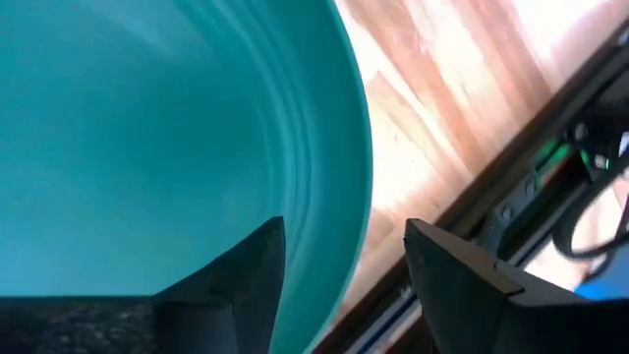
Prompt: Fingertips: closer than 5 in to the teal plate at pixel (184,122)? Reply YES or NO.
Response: YES

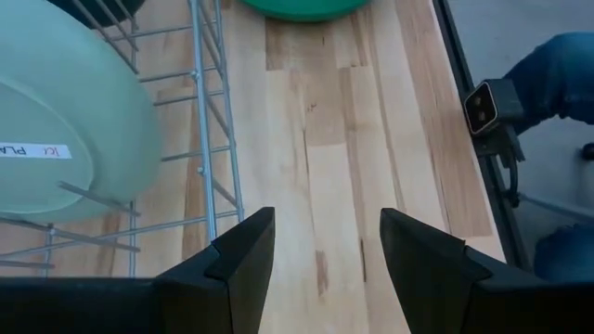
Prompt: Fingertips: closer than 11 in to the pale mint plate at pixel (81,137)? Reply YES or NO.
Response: YES

